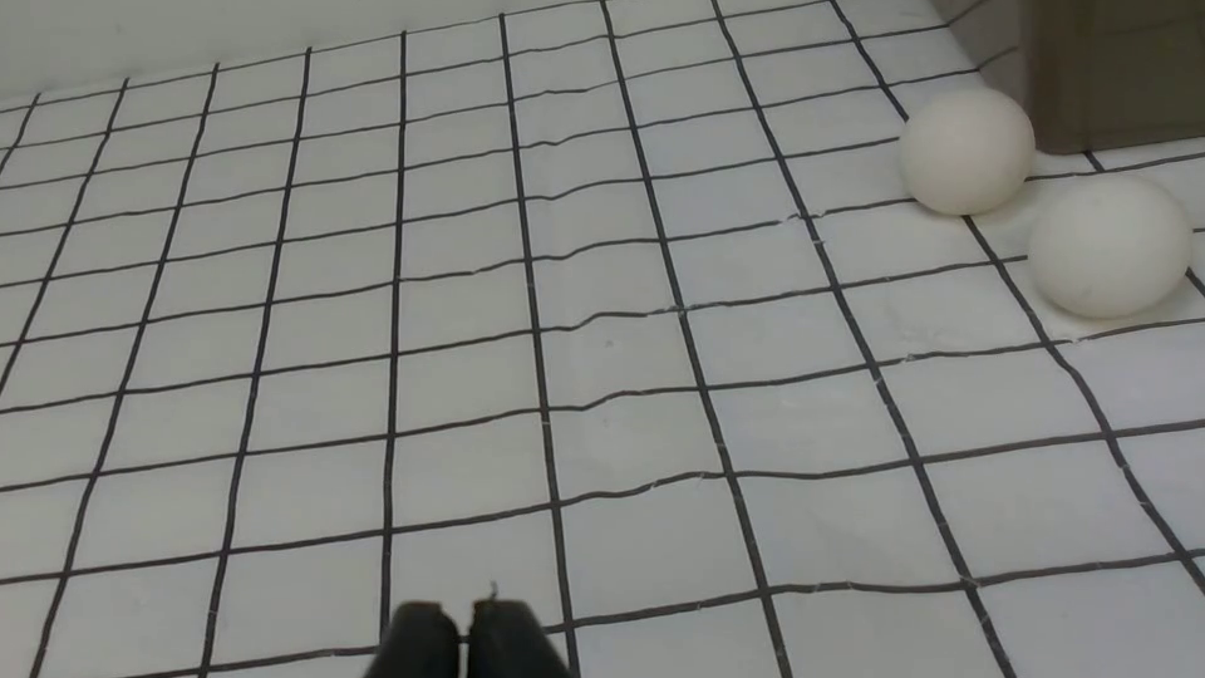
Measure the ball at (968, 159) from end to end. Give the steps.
Actual size ≈ 3.9 cm
Opposite edges: (958, 90), (976, 212)
Size in the image = √((976 - 958)² + (212 - 90)²) = 123 px
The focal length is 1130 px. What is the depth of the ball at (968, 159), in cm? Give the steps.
Depth = focal length × actual size / size in the image = 1130 × 3.9 / 123 = 35.8 cm
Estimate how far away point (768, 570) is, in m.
0.287
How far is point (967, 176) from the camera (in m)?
0.361
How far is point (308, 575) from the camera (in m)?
0.315
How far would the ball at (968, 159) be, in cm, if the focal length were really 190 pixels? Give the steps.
Depth = focal length × actual size / size in the image = 190 × 3.9 / 123 = 6.0 cm
